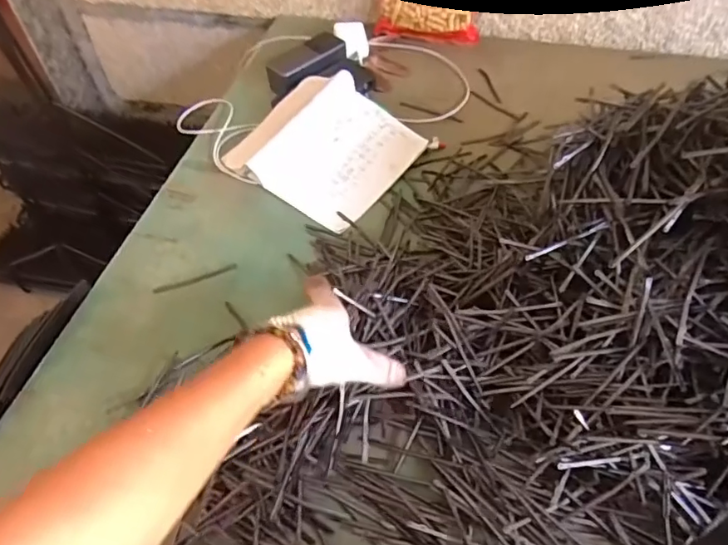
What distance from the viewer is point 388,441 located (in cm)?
48.3

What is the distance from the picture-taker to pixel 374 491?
1.487 feet

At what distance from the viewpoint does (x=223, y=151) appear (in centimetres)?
75.9

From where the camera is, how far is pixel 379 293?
0.57 m

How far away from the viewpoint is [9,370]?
0.51 m

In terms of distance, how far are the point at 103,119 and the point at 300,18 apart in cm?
64.0

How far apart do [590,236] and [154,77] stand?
3.706ft

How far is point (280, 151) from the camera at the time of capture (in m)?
0.71

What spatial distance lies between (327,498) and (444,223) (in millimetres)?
355

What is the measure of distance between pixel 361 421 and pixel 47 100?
3.516ft

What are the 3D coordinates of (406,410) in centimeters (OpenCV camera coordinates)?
(4.0, 13.1, 49.7)

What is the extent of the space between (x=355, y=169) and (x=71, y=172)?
912mm

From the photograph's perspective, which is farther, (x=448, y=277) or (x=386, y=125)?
(x=386, y=125)

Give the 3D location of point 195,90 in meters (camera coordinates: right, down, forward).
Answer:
(-0.404, -0.436, 1.262)

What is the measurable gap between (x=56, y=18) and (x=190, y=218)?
89.8cm

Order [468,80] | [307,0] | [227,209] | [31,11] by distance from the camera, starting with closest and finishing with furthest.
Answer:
1. [227,209]
2. [468,80]
3. [307,0]
4. [31,11]

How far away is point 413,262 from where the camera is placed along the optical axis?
604 mm

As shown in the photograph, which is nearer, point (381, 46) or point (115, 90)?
point (381, 46)

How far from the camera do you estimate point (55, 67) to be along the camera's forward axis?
1287mm

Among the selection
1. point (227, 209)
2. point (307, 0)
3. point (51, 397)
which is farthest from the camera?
point (307, 0)

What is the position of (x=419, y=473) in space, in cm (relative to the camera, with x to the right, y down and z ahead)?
(4.9, 18.0, 46.9)

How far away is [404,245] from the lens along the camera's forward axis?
24.51 inches

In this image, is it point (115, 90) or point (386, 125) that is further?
point (115, 90)
